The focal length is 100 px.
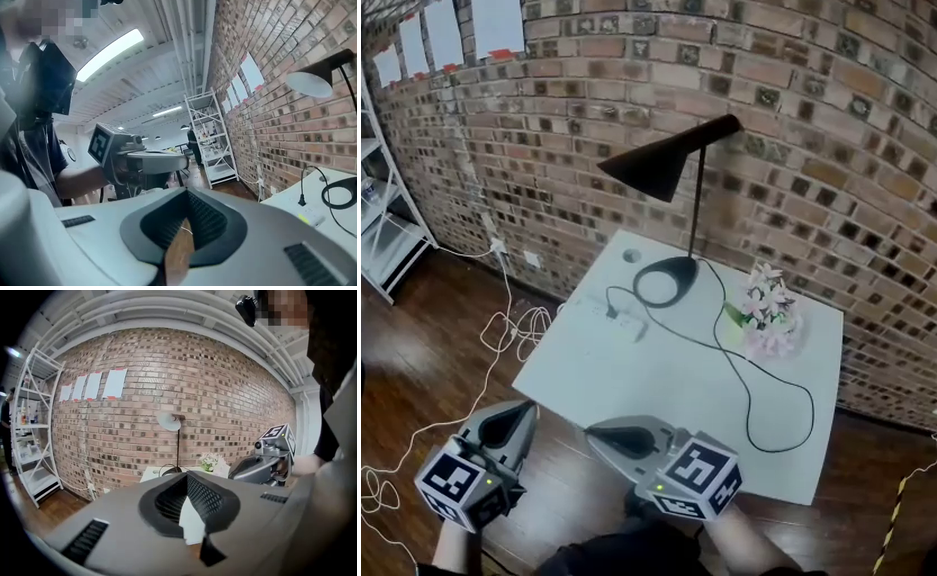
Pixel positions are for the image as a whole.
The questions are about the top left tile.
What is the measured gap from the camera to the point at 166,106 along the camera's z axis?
12.358 ft

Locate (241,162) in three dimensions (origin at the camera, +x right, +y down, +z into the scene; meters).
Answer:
(1.001, 0.327, 1.490)

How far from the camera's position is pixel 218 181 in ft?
6.356

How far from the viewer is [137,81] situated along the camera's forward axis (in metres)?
2.450

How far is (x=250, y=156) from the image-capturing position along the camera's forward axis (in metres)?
1.158

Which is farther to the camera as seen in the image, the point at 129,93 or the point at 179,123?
the point at 179,123

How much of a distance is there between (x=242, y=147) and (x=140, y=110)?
3495mm

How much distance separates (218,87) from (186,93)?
1.750 meters

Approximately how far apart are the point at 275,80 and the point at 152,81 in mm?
2885

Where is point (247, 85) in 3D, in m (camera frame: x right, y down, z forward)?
(0.638, -0.529, 0.765)

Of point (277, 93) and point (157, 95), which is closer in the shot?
point (277, 93)

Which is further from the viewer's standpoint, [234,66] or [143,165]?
[234,66]

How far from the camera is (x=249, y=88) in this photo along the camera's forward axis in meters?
0.755

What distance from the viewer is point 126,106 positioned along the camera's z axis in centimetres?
329.7

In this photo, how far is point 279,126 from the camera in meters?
0.545

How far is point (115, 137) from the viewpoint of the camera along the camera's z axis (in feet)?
0.536

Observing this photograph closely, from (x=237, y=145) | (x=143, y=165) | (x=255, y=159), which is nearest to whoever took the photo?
(x=143, y=165)

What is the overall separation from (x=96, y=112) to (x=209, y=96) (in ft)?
12.764

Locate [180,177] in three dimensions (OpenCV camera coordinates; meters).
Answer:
(0.030, 0.715, 2.121)

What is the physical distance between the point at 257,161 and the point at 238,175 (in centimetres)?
93.5

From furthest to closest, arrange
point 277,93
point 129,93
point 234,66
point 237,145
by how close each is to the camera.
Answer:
point 129,93, point 237,145, point 234,66, point 277,93

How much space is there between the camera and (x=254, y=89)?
69.1 centimetres

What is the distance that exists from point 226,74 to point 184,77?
140.8 cm
